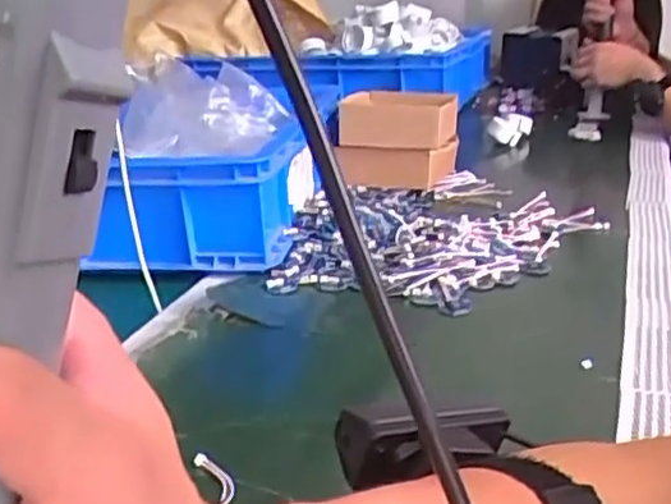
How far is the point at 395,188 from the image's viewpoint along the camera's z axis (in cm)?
104.2

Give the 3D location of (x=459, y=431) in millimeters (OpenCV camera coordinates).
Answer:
(51, 73, 322)

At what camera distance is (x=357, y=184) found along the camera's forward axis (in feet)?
3.417

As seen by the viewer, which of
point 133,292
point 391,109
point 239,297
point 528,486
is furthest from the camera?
point 391,109

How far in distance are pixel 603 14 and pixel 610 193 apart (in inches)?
23.45

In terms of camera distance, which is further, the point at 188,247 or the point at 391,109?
the point at 391,109

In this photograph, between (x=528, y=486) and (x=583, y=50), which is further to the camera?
(x=583, y=50)

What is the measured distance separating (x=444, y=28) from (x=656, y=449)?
138.7 cm

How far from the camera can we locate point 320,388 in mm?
596

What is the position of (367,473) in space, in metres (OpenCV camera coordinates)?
(0.013, 0.088, 0.315)

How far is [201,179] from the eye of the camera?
76.4 centimetres

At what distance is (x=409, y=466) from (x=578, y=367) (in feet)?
1.108

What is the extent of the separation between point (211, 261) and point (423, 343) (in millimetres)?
253

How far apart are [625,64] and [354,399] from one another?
3.791ft

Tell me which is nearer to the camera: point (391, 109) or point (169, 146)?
point (169, 146)

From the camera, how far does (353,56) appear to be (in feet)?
4.835

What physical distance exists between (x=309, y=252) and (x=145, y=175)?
18.2 cm

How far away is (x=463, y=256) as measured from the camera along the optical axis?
31.58 inches

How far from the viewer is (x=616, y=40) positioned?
1.548 metres

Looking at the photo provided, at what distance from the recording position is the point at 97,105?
0.515 ft

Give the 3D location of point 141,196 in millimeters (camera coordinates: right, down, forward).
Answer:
(-185, -53, 763)

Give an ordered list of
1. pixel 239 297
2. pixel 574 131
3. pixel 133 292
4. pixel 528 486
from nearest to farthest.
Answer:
pixel 528 486 → pixel 239 297 → pixel 133 292 → pixel 574 131

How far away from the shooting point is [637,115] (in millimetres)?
1460
